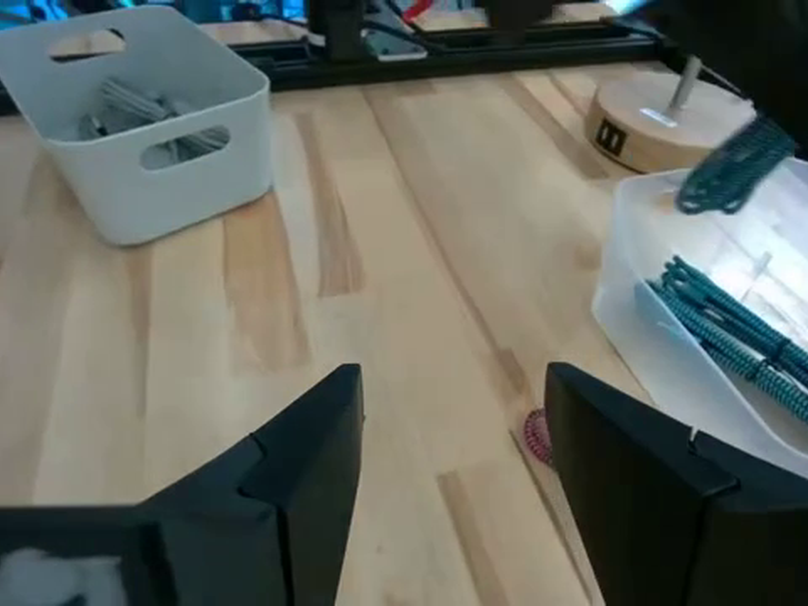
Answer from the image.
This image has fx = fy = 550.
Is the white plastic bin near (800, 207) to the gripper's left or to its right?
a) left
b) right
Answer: b
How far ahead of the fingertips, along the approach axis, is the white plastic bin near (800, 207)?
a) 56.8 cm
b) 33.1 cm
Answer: b
